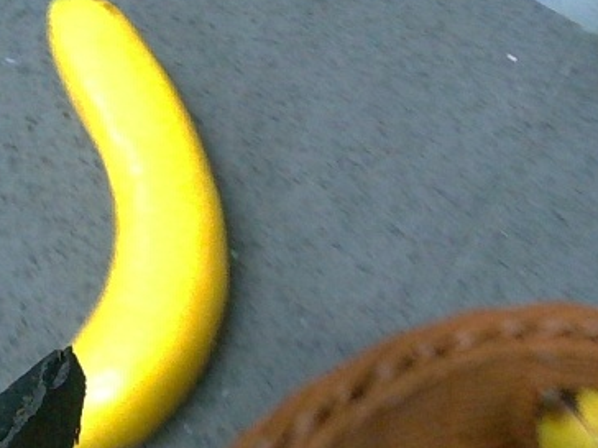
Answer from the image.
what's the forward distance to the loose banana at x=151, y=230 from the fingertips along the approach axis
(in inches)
4.2 inches in the pointing direction.
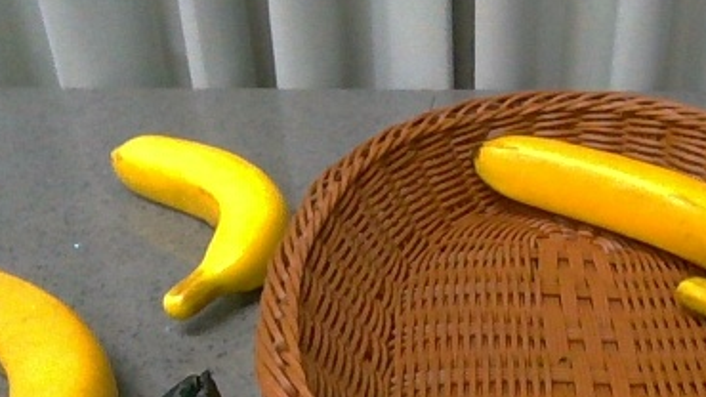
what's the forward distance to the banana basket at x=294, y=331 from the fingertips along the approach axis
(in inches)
5.2 inches in the pointing direction.
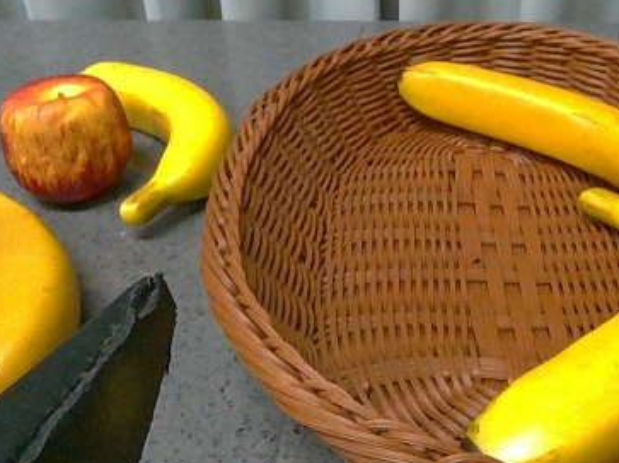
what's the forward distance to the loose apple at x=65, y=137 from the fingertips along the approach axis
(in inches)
9.5 inches in the pointing direction.
